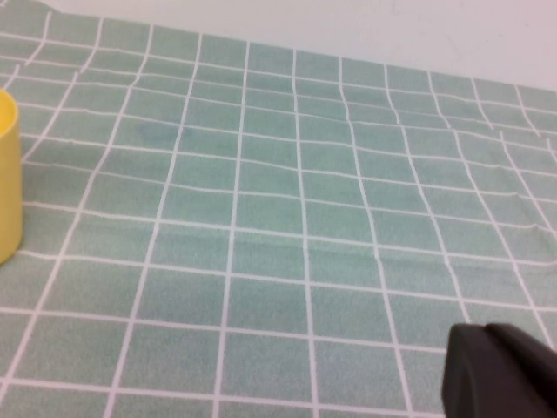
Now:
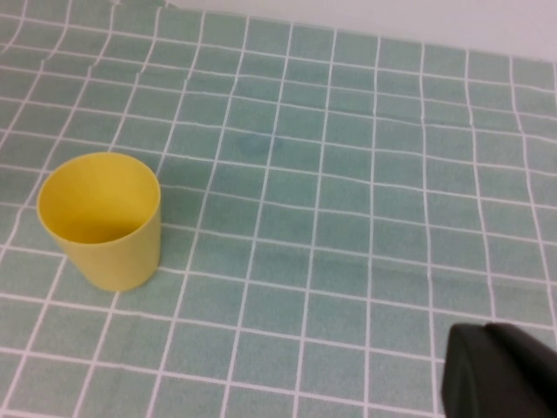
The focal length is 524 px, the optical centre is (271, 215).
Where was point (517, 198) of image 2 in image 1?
[459, 185]
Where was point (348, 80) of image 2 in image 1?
[265, 83]
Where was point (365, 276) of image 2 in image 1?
[300, 258]
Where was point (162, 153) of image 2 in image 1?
[39, 137]
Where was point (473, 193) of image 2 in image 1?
[412, 181]
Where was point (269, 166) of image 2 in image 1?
[176, 151]
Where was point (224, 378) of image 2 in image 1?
[108, 383]
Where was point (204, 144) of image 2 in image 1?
[94, 129]
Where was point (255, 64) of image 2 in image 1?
[160, 67]
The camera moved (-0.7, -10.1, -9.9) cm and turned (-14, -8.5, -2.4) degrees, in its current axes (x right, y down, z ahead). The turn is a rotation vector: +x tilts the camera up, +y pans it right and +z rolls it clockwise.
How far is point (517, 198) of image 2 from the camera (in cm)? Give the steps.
In image 1: (459, 185)
Lens distortion: small
Without the rotation = (459, 185) rotated by (14, 8.5, 2.4) degrees = (568, 56)
Parallax in y = 56 - 198 = -142 px
Pixels from centre = 56 - 215 = -159 px
Depth = (focal length * move down - pixels from centre * move ahead) / parallax = (524 * (-10.1) - (-159) * (-9.9)) / (-142) = (-5292.4 - 1574.1) / (-142) = -6866.5 / (-142) = 48.4 cm
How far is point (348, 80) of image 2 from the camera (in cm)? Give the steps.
In image 1: (265, 83)
Lens distortion: small
Without the rotation = (265, 83) rotated by (14, 8.5, 2.4) degrees = (356, -66)
Parallax in y = -66 - 80 = -146 px
Pixels from centre = -66 - 215 = -281 px
Depth = (focal length * move down - pixels from centre * move ahead) / parallax = (524 * (-10.1) - (-281) * (-9.9)) / (-146) = (-5292.4 - 2781.9) / (-146) = -8074.3 / (-146) = 55.3 cm
